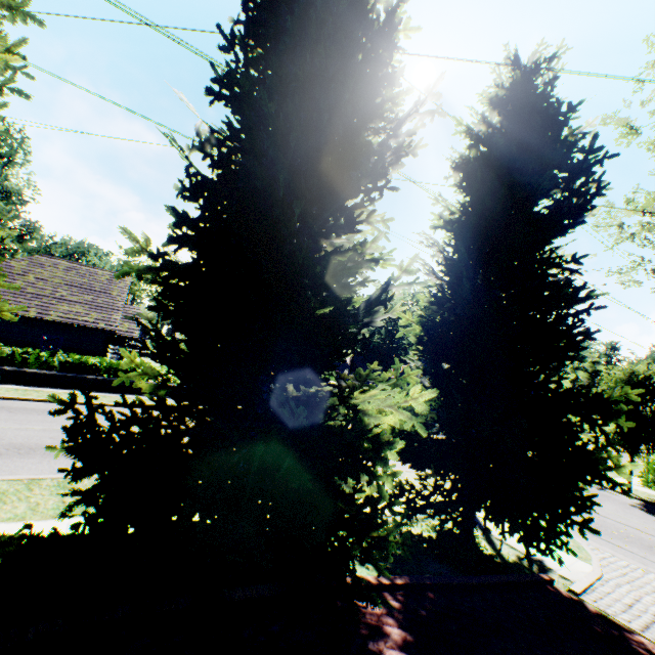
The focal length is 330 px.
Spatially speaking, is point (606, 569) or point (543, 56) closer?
point (606, 569)

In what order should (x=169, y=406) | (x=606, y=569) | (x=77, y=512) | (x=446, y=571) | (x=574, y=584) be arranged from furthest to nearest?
(x=606, y=569) → (x=574, y=584) → (x=77, y=512) → (x=446, y=571) → (x=169, y=406)

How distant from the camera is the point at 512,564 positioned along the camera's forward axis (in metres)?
7.16

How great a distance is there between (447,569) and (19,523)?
7651mm

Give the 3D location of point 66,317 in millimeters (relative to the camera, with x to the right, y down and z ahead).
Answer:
(-15869, -590, 19875)

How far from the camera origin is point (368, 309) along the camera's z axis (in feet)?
15.1

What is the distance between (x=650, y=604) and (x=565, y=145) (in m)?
9.98

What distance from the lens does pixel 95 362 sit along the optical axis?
18.6 metres

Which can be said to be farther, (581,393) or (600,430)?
(581,393)

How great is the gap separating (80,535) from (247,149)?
4.69 m

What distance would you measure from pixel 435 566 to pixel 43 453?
10.2 metres

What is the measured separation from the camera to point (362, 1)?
188 inches

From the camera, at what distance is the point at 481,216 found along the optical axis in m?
7.30

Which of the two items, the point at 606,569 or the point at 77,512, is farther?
the point at 606,569

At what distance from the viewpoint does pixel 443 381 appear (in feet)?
26.3

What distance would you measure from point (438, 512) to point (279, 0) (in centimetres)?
950

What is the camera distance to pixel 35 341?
1909 cm

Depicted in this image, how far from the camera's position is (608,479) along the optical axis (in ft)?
19.8

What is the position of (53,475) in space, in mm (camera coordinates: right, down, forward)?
(-6583, 3556, 7875)

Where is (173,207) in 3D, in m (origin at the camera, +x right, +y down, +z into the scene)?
(-2.07, -1.62, 4.40)

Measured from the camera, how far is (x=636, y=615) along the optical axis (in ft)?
20.4

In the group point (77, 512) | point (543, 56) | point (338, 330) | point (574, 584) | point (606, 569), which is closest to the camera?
point (338, 330)

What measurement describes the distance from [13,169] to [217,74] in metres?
90.4
